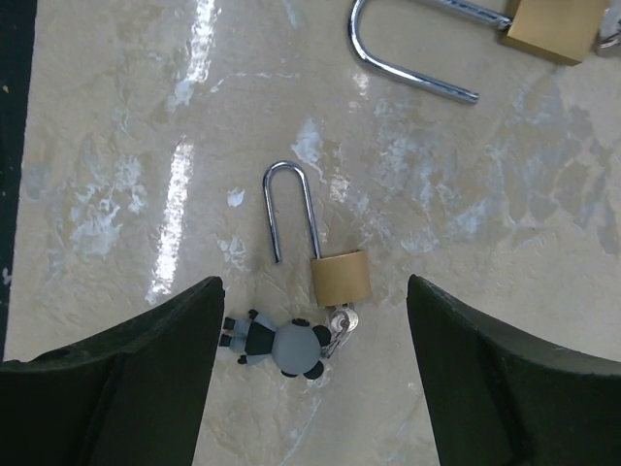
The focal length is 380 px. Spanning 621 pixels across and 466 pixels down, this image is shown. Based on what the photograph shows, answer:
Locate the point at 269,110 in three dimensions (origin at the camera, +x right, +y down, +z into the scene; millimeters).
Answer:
(-25, -67, 197)

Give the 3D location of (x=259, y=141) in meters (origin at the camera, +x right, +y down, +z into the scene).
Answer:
(-0.031, -0.051, 0.199)

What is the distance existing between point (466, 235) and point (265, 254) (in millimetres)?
114

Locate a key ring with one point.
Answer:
[340,322]

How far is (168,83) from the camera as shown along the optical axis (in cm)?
19.1

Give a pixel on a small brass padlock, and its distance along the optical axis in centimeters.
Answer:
(340, 280), 19.9 centimeters

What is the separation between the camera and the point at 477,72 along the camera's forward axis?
206 millimetres

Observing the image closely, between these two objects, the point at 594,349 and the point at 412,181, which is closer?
the point at 412,181

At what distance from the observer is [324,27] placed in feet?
0.639

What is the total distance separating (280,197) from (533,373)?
0.159m

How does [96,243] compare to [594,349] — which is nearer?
[96,243]

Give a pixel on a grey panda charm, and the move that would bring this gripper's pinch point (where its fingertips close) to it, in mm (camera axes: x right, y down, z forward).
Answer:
[286,345], offset (-15, 36, 46)

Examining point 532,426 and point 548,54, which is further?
point 548,54

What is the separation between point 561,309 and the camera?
0.755 ft

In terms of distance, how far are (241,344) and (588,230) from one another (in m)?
0.212

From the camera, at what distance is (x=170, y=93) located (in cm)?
19.2

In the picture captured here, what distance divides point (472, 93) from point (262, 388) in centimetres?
19.9

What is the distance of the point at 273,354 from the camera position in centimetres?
19.7

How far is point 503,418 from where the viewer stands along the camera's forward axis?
7.2cm

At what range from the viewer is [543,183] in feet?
0.716
